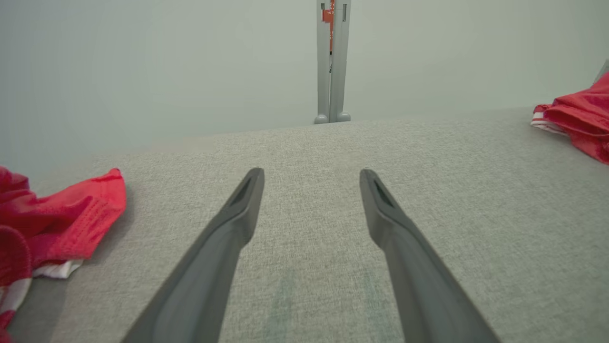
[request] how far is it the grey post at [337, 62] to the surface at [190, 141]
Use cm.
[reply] 42.4 centimeters
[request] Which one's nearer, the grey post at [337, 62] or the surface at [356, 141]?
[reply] the surface at [356, 141]
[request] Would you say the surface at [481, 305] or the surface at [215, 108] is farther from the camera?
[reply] the surface at [215, 108]
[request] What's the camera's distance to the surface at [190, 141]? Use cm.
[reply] 30.1 centimeters
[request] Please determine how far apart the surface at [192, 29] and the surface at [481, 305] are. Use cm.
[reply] 61.0 centimeters
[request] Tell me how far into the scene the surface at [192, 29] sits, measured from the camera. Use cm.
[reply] 48.3 centimeters
